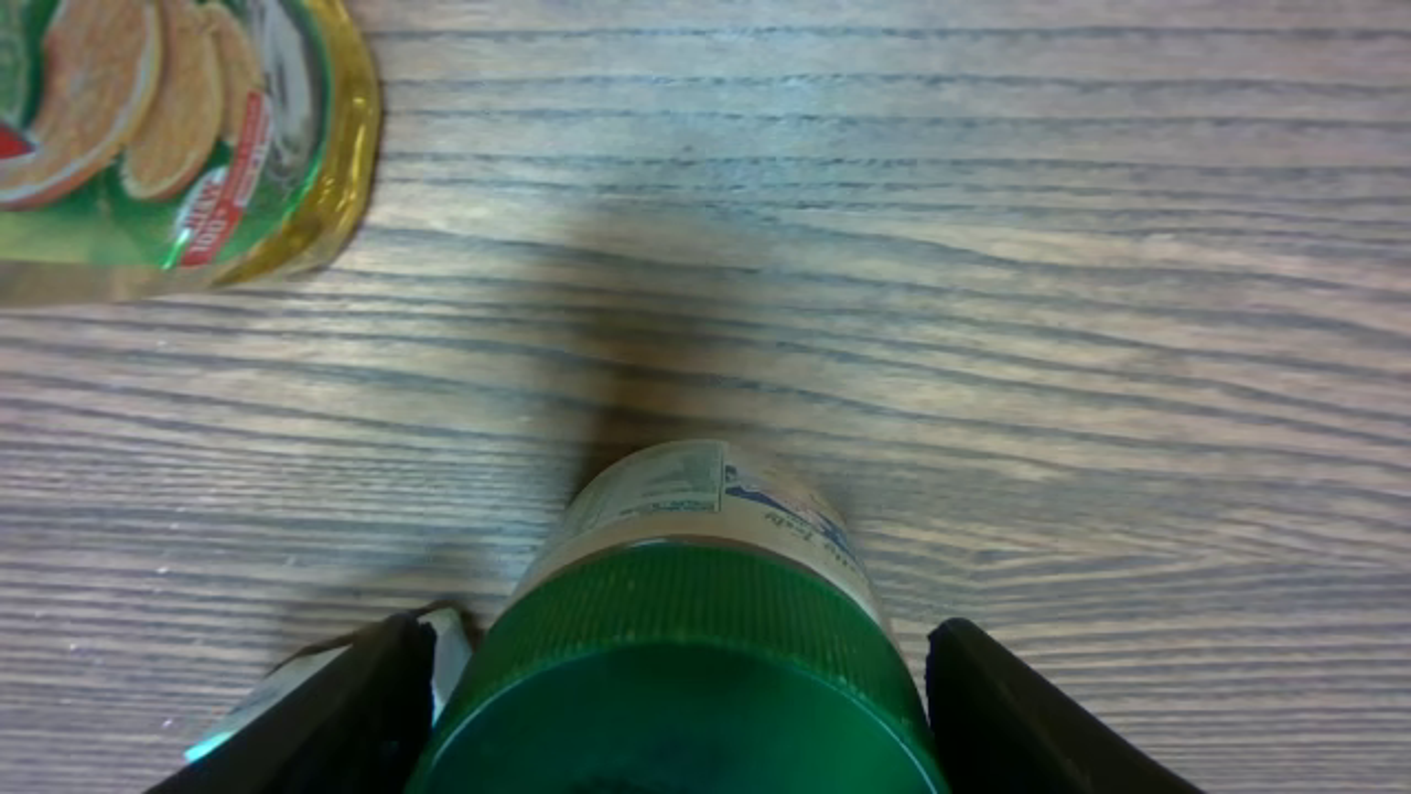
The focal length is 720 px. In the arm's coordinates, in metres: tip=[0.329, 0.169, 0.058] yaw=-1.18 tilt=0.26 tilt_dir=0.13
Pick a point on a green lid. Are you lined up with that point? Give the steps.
Green lid: at (684, 673)
Where the gripper would land: (697, 656)
Offset right in the picture ≈ -0.003 m
Offset up in the picture ≈ 0.011 m (as if seen from straight overhead; perspective puts the point's pixel below the landing spot)
Picture right, in the arm's axes = (cos(yaw), sin(yaw)) = (cos(-1.18), sin(-1.18)) = (0.381, -0.925)
Picture up, in the arm's axes = (-sin(yaw), cos(yaw)) = (0.925, 0.381)
Move = offset right × picture right + offset up × picture up = -0.003 × (0.381, -0.925) + 0.011 × (0.925, 0.381) = (0.009, 0.007) m
Target = tip + move = (0.329, 0.169) + (0.009, 0.007) = (0.338, 0.176) m
Length of the move = √(0.009² + 0.007²) = 0.011 m
Lined up (within 0.02 m)? 0.011 < 0.02, so yes
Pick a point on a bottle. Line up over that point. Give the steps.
Bottle: at (192, 106)
Where the gripper would land: (697, 656)
Offset right in the picture ≈ -0.065 m
Offset up in the picture ≈ 0.071 m
Picture right, in the arm's axes = (cos(yaw), sin(yaw)) = (cos(-1.18), sin(-1.18)) = (0.381, -0.925)
Picture up, in the arm's axes = (-sin(yaw), cos(yaw)) = (0.925, 0.381)
Move = offset right × picture right + offset up × picture up = -0.065 × (0.381, -0.925) + 0.071 × (0.925, 0.381) = (0.041, 0.087) m
Target = tip + move = (0.329, 0.169) + (0.041, 0.087) = (0.370, 0.256) m
Length of the move = √(0.041² + 0.087²) = 0.096 m
Lined up before moving (within 0.02 m)? 0.096 ≥ 0.02, so no
